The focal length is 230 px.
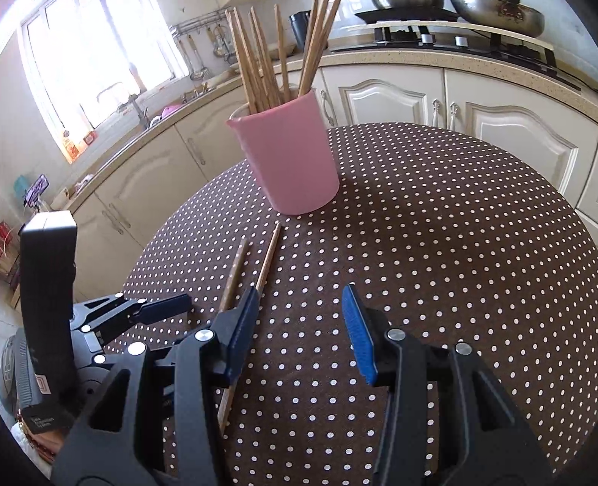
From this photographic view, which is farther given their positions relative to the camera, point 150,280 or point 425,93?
point 425,93

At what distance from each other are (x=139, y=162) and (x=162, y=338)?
0.824 m

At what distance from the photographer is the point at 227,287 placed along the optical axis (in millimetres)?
197

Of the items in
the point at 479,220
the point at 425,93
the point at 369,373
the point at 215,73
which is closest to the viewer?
the point at 369,373

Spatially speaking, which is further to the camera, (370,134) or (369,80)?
(369,80)

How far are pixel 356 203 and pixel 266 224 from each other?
0.306ft

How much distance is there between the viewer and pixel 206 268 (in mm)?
228

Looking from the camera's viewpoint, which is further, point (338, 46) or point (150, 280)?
point (338, 46)

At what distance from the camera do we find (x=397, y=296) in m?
0.150

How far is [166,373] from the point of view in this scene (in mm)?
65

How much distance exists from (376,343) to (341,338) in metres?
0.073

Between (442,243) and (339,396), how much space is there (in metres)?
0.135

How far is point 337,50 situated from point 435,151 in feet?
1.955

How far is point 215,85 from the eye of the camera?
3.171 feet

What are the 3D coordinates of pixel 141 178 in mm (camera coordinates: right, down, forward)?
(-624, -249, 748)

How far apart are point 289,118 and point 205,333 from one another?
0.155m

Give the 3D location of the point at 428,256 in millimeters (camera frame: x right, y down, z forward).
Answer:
(99, 11, 160)

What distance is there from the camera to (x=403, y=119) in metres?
0.532

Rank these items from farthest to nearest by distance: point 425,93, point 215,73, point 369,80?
1. point 215,73
2. point 369,80
3. point 425,93

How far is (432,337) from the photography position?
0.402ft

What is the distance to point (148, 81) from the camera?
3.204 ft

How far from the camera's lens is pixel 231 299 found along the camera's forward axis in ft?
0.628

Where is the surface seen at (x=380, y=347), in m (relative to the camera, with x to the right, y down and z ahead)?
(0.029, 0.038, 0.074)
